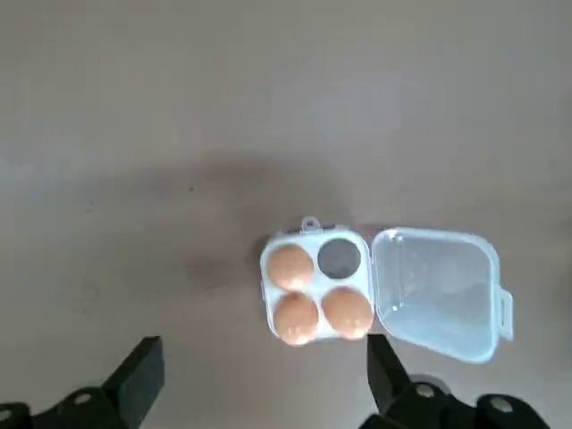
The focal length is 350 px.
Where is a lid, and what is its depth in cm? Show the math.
Pixel: (441, 301)
Endpoints: (375, 295), (509, 295)
Apparent size = 509 - 375 = 134 px
Physical size: about 11.6 cm
Distance from the camera = focal length * physical size / apparent size = 350 * 11.6 / 134 = 30.3 cm
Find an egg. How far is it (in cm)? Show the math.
Pixel: (346, 307)
Endpoints: (329, 292), (367, 331)
Apparent size = sqrt((367 - 329)^2 + (331 - 292)^2) = 54 px
Physical size: about 5.0 cm
Distance from the camera = focal length * physical size / apparent size = 350 * 5.0 / 54 = 32.4 cm
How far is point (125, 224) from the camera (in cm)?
34.7
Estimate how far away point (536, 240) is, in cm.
35.9
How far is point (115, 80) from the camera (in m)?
0.322
